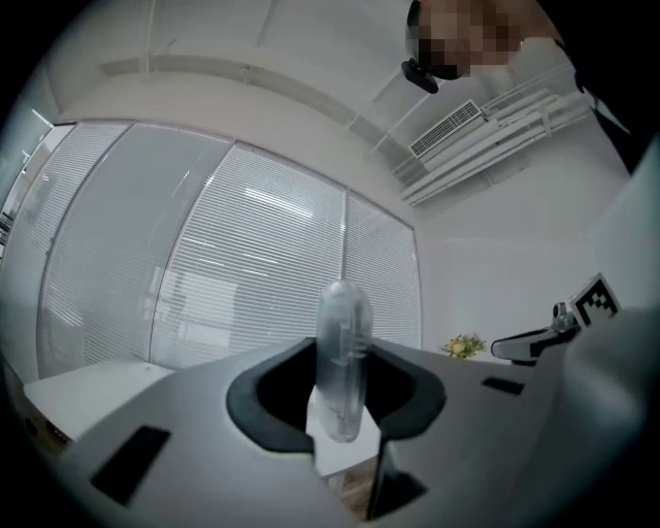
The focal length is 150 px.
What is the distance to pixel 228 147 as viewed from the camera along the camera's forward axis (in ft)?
2.66

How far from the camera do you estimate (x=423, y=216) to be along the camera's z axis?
1.94 meters

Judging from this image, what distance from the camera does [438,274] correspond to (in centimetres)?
160.7

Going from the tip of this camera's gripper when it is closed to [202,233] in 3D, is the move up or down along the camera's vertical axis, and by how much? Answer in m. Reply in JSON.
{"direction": "up", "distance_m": 0.218}

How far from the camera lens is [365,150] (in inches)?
64.41

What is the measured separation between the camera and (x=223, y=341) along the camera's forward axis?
2.037 ft

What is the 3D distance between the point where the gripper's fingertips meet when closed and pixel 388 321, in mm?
1292

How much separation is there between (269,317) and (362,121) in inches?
87.44

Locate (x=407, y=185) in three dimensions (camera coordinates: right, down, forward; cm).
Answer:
(106.5, -111.0, 189.4)

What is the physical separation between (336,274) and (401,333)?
86.1 centimetres

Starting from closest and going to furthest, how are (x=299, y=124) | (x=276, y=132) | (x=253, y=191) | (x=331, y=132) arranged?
(x=253, y=191), (x=276, y=132), (x=299, y=124), (x=331, y=132)

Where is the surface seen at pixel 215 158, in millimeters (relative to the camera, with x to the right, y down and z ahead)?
(-756, -696, 754)

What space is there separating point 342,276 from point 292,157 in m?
1.00

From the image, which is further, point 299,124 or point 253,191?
point 299,124

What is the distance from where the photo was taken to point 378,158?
176.2 centimetres

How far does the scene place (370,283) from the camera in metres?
1.22

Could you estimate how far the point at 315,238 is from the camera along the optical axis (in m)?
1.04

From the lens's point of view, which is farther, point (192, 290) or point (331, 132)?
point (331, 132)

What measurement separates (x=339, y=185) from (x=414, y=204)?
1.17m

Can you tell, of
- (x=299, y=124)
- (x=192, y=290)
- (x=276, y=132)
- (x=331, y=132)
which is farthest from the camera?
(x=331, y=132)

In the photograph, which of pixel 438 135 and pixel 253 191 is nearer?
pixel 253 191

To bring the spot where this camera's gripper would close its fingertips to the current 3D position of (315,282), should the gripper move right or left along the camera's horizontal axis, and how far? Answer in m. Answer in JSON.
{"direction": "left", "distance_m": 0.109}

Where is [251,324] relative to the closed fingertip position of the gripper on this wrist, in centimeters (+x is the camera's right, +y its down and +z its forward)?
(-41.7, 25.1, 60.6)

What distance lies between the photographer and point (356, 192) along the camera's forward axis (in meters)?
1.34

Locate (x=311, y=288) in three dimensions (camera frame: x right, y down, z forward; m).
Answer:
(-0.118, 0.145, 0.948)

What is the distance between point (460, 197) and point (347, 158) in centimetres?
148.0

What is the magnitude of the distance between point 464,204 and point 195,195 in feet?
8.32
